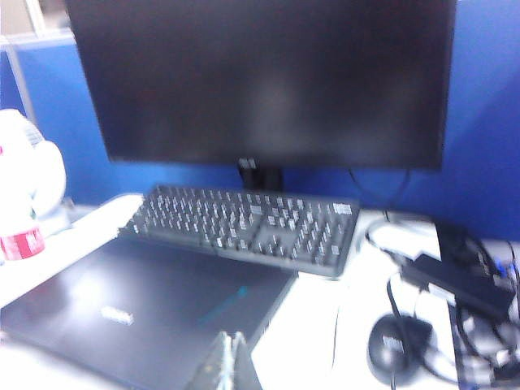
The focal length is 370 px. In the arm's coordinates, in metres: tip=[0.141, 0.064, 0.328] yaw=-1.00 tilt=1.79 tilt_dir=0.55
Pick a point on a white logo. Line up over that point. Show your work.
White logo: at (110, 313)
Spot straight below the gripper: below the image
Offset right in the image ≈ -0.215 m
Offset up in the image ≈ 0.317 m
Image right, in the arm's axes = (cos(yaw), sin(yaw)) = (cos(-1.00), sin(-1.00)) = (0.540, -0.841)
Image up, in the arm's axes = (-sin(yaw), cos(yaw)) = (0.841, 0.540)
Move = offset right × image right + offset up × image up = -0.215 × (0.540, -0.841) + 0.317 × (0.841, 0.540) = (0.150, 0.352) m
Target = tip + move = (0.141, 0.064) + (0.150, 0.352) = (0.291, 0.416) m
Distance to move = √(0.150² + 0.352²) = 0.383 m
Lined up to begin with (within 0.02 m)? 0.383 ≥ 0.02, so no
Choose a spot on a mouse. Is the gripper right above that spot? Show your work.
Mouse: at (391, 361)
Spot straight below the gripper: below the image
Offset right in the image ≈ 0.110 m
Offset up in the image ≈ 0.218 m
Image right, in the arm's axes = (cos(yaw), sin(yaw)) = (cos(-1.00), sin(-1.00)) = (0.540, -0.841)
Image up, in the arm's axes = (-sin(yaw), cos(yaw)) = (0.841, 0.540)
Move = offset right × image right + offset up × image up = 0.110 × (0.540, -0.841) + 0.218 × (0.841, 0.540) = (0.243, 0.025) m
Target = tip + move = (0.141, 0.064) + (0.243, 0.025) = (0.384, 0.089) m
Distance to move = √(0.243² + 0.025²) = 0.244 m
Lined up (within 0.02 m)? 0.244 ≥ 0.02, so no
